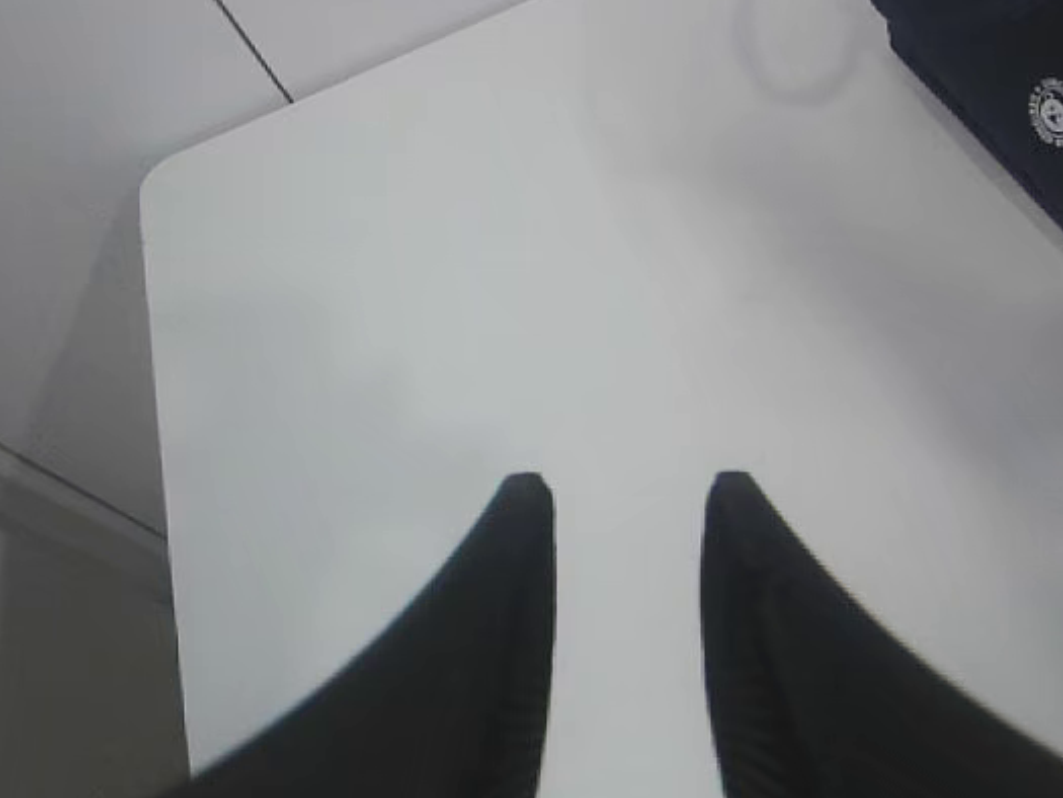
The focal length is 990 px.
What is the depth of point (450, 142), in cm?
70.2
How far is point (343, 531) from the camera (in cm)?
55.9
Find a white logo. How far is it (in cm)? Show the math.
Position in the image: (1055, 104)
Opposite edges: (1055, 80), (1055, 146)
Apparent size = 146 - 80 = 66 px
Actual size ~ 3.5 cm
Depth = focal length * actual size / apparent size = 990 * 3.5 / 66 = 52.5 cm
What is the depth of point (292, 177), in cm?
72.5
